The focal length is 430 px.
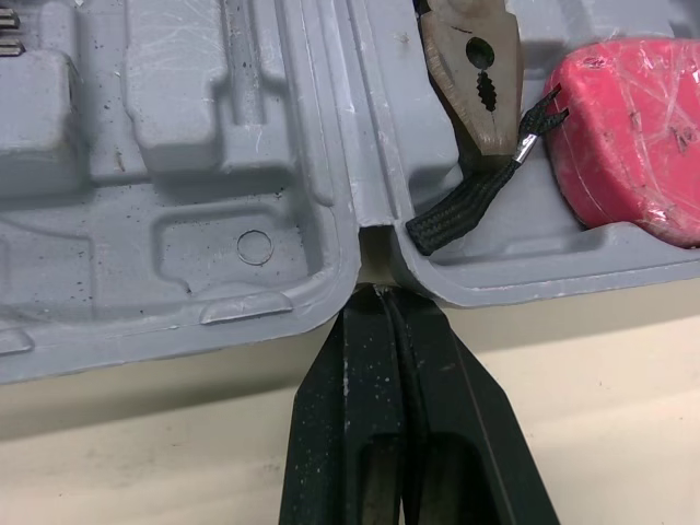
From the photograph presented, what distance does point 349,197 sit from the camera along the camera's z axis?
3.25 inches

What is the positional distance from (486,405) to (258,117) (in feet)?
0.242

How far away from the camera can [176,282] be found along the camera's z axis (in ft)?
0.289

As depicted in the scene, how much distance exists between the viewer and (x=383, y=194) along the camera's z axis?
0.280ft

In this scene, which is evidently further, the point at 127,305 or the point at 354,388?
the point at 127,305

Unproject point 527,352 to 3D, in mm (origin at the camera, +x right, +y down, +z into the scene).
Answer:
(46, 23, 110)

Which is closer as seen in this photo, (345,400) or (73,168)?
(345,400)

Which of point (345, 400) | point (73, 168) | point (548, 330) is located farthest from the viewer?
point (548, 330)

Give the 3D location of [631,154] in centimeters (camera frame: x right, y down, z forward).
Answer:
(6.6, -2.6, 10.0)

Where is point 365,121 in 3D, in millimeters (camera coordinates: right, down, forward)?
(3, -29, 89)

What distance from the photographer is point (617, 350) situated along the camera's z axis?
4.54 inches

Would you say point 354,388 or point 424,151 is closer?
point 354,388

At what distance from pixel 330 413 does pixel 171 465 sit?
4.9 cm

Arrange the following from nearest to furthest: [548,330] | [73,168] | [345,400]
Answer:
[345,400]
[73,168]
[548,330]

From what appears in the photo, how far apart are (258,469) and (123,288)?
1.88 inches

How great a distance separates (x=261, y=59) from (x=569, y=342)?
10.3 cm

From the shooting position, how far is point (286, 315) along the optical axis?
73 mm

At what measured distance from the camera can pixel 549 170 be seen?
0.368 feet

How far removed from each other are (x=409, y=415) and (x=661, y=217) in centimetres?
7.9

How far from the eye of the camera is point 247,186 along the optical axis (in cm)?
9.5

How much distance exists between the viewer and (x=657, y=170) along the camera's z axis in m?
0.100

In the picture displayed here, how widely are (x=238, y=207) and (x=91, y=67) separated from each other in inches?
1.77

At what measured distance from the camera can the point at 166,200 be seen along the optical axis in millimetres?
93
